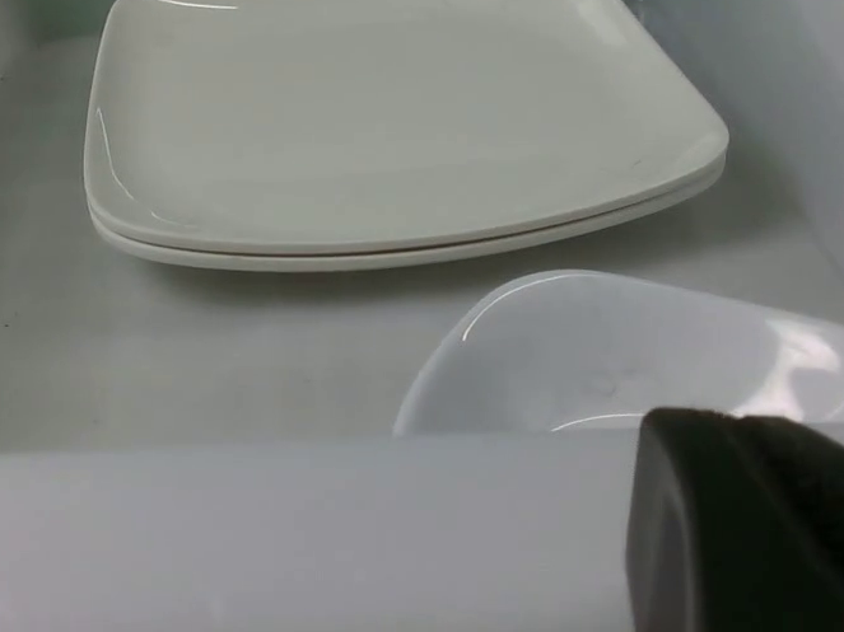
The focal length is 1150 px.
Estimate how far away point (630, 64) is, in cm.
47.3
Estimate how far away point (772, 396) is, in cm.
29.9
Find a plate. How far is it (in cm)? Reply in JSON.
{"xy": [438, 102], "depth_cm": 48.6}
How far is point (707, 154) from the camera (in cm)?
40.1
